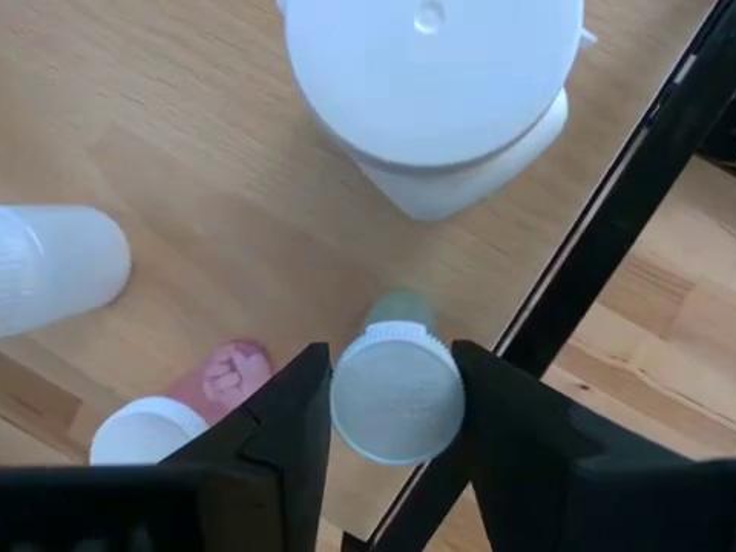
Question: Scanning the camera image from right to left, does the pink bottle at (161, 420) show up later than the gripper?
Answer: yes

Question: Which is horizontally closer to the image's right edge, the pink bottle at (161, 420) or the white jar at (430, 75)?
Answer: the white jar

